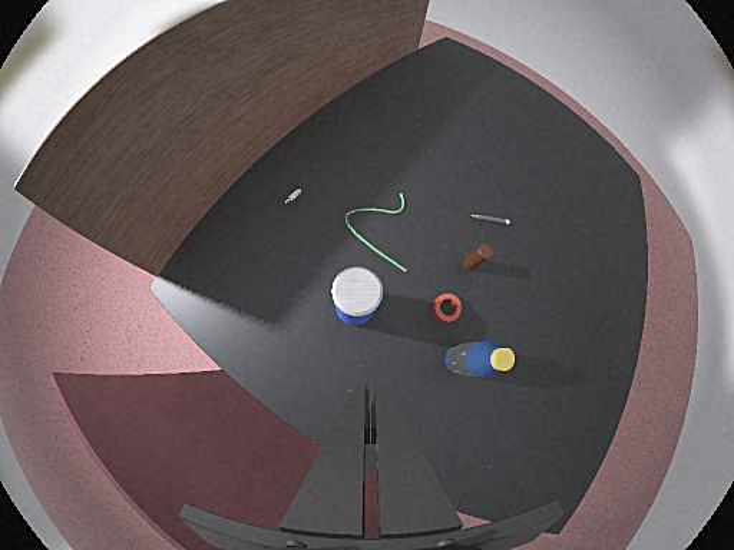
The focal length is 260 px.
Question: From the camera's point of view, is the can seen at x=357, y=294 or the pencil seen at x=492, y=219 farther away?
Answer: The pencil.

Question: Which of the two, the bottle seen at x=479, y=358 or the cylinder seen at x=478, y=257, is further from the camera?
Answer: The cylinder.

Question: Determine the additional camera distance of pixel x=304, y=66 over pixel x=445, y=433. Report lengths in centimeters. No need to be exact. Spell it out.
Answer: Eighteen centimetres.

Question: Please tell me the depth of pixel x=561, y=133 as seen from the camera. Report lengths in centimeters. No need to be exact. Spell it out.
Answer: Sixty-eight centimetres.

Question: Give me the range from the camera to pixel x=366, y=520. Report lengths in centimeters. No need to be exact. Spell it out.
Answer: Fifty-six centimetres.

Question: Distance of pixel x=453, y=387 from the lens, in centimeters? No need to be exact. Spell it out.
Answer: Forty-two centimetres.

